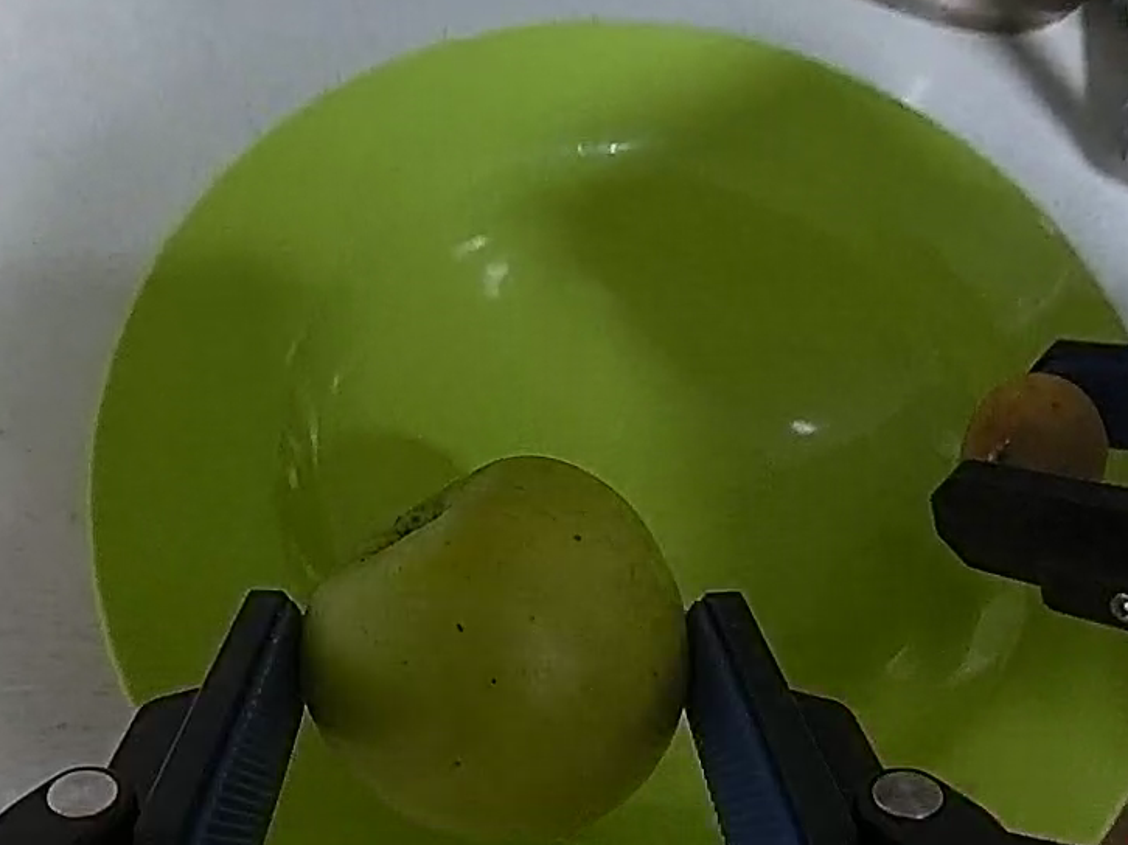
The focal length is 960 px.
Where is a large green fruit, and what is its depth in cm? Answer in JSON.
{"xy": [499, 657], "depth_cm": 10.0}
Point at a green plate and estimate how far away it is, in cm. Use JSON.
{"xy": [689, 264], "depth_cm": 21.3}
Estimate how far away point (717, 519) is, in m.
0.180
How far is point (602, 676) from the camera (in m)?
0.103
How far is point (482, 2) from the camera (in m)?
0.270
